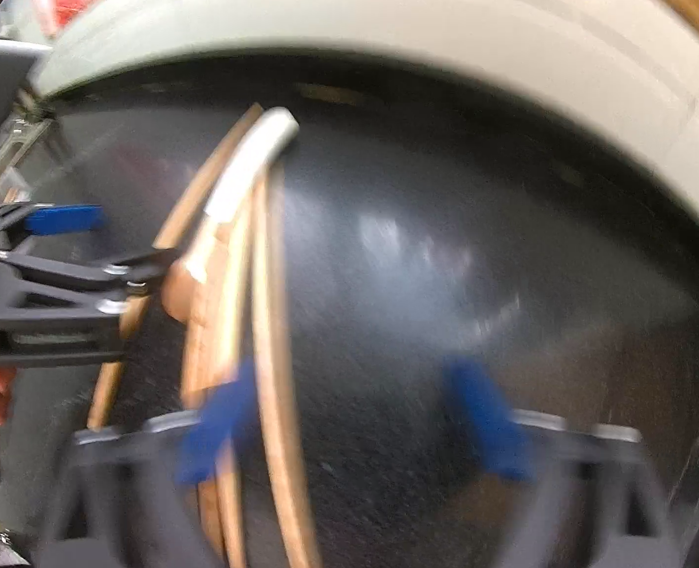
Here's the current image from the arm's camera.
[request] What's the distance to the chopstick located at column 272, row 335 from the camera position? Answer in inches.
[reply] Maybe 4.9 inches.
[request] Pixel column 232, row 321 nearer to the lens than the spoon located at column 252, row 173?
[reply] yes
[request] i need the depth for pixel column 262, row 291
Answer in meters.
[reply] 0.134 meters or so.
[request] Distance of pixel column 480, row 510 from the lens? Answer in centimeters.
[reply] The camera is 8.9 centimeters from pixel column 480, row 510.
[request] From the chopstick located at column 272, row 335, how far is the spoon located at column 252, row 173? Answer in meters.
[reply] It comes to 0.090 meters.
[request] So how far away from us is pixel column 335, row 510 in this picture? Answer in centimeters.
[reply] Maybe 9.3 centimeters.
